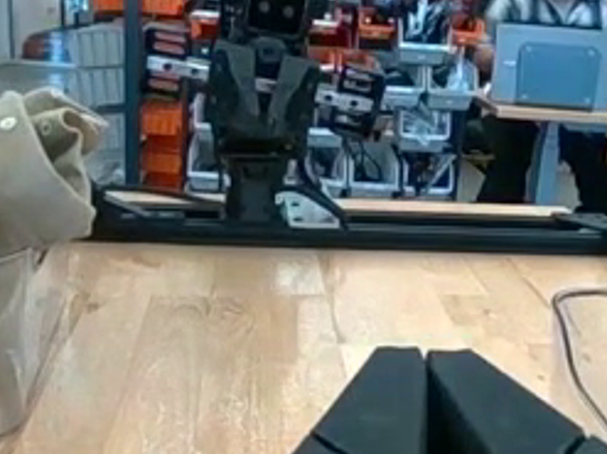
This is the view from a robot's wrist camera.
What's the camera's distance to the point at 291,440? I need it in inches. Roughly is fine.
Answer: 18 inches.
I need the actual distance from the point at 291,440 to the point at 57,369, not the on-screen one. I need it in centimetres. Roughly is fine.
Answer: 17 centimetres.
